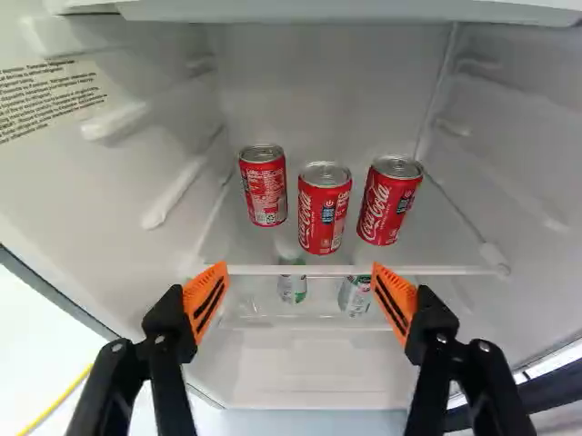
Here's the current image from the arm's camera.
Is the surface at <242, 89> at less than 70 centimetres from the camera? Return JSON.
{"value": true}
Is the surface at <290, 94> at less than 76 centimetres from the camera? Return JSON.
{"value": true}
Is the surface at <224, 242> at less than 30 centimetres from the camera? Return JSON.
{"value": false}
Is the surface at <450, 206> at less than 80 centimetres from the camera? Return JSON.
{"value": true}
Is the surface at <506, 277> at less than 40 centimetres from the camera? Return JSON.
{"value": true}
